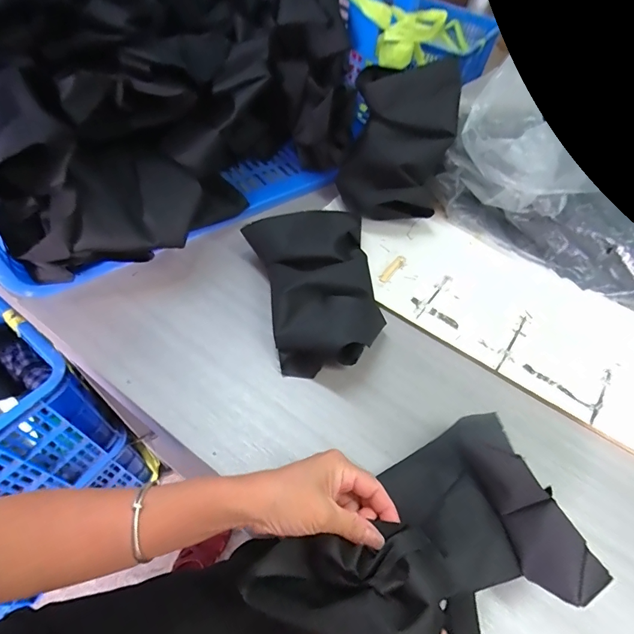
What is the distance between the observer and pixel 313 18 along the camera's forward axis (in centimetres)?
54.7

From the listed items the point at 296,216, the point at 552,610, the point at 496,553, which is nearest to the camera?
the point at 496,553

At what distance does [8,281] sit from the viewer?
1.545 ft

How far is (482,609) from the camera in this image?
0.348 m

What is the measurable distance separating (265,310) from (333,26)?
0.416m

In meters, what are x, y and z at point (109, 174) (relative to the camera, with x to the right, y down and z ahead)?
(-0.240, -0.165, 0.458)

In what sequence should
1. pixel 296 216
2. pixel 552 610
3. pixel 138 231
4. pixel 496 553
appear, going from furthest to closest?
pixel 296 216 > pixel 138 231 > pixel 552 610 > pixel 496 553

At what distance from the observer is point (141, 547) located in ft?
1.040

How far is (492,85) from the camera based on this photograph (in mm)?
537

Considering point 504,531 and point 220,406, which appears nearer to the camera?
point 504,531

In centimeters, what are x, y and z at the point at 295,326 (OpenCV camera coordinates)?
(-2.5, 1.1, 46.0)

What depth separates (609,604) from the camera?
0.364m

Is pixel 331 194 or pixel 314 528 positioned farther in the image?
pixel 331 194

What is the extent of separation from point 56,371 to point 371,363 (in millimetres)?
466

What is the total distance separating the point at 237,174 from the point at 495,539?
0.595m

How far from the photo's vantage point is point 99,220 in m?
0.450

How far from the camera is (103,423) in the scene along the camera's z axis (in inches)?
30.04

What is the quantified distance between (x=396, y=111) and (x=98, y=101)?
14.77 inches

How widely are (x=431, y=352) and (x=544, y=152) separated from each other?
0.291 m

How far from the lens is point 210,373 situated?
0.466 meters

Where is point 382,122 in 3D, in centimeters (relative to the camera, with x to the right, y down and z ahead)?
(9.3, -27.5, 56.0)

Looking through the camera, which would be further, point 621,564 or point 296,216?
point 296,216

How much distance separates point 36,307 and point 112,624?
1.203ft
